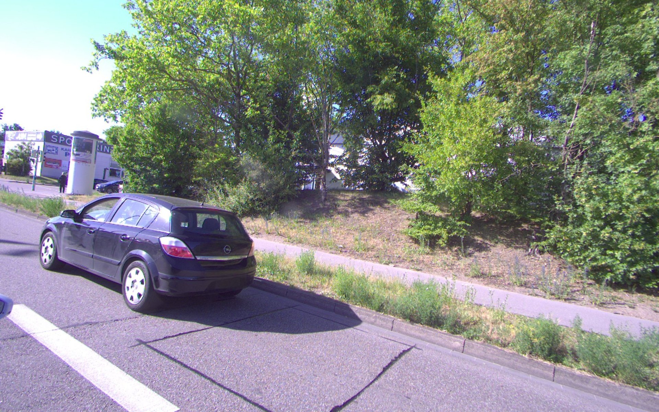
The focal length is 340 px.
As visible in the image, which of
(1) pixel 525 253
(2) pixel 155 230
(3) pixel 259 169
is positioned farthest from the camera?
(3) pixel 259 169

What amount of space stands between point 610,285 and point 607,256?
831 millimetres

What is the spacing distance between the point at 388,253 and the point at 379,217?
10.3ft

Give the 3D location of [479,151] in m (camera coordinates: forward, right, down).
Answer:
(9.67, 4.24, -1.75)

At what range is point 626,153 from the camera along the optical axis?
745cm

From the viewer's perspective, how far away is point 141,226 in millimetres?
5137

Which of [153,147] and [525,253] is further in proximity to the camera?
[153,147]

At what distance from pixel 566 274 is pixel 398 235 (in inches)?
190

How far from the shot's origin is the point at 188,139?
17.4m

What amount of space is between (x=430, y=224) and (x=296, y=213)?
5.84 meters

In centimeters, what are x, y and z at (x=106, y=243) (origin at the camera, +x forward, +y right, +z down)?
(484, -321, 39)

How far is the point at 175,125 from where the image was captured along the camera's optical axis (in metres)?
18.3

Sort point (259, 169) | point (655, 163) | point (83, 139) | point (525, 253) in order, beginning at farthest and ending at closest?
point (83, 139) → point (259, 169) → point (525, 253) → point (655, 163)

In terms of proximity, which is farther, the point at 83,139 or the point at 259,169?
the point at 83,139

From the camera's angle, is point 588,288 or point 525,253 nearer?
point 588,288

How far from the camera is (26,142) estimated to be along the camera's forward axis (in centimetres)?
4911

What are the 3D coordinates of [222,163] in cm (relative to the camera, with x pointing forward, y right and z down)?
(1527, -488, -224)

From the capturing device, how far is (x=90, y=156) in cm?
2196

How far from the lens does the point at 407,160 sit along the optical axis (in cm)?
1504

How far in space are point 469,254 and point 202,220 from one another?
8.02 meters

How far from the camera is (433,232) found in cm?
1029

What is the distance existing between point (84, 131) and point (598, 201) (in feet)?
87.7

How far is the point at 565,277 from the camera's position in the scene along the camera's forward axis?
770 centimetres
